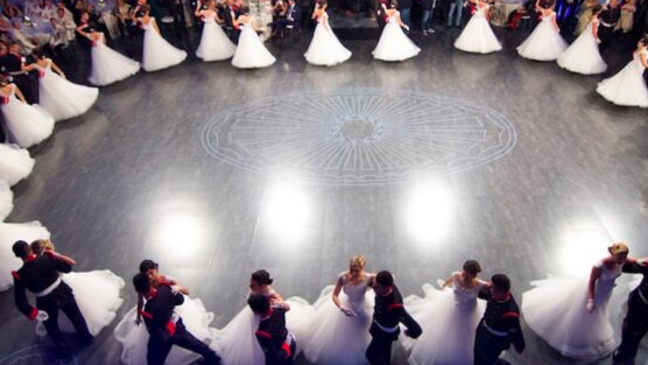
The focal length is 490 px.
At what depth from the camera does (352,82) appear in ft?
31.9

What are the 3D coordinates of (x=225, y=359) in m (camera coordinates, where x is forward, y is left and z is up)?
(4.30, 0.85, -1.54)

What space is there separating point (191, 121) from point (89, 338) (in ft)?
15.0

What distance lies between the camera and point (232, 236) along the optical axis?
19.5 ft

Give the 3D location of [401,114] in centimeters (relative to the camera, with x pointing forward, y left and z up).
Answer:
(846, -134, 117)

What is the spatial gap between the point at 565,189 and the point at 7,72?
8743 mm

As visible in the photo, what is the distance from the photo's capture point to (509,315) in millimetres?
3527

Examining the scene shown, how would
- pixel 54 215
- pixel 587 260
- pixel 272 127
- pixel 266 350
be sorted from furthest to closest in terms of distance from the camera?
pixel 272 127
pixel 54 215
pixel 587 260
pixel 266 350

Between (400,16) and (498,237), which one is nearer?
(498,237)

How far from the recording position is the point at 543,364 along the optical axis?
431cm

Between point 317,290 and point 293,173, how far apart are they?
230cm

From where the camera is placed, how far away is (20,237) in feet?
18.2

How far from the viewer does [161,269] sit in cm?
550

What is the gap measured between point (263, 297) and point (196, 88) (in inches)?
279

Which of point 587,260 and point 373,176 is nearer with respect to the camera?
point 587,260

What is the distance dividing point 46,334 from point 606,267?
5100mm

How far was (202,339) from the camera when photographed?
4430mm

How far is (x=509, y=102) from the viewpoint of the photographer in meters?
8.69

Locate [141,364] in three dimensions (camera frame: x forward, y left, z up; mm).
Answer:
(4267, 1569, -1565)

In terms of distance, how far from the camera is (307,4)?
1440 centimetres

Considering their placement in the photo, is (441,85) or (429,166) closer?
(429,166)

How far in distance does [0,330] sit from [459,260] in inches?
187

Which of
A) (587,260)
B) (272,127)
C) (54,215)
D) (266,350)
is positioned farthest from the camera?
(272,127)
